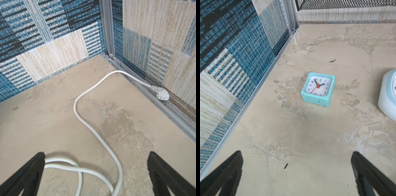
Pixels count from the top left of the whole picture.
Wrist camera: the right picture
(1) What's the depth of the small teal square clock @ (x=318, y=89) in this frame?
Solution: 0.225 metres, roughly.
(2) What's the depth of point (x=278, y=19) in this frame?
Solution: 0.405 metres, roughly.
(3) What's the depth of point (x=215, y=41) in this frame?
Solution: 0.241 metres, roughly.
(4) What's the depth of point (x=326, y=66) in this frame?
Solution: 0.291 metres, roughly.
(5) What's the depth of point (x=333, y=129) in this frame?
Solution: 0.207 metres, roughly.
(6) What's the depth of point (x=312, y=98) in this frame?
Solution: 0.222 metres, roughly.
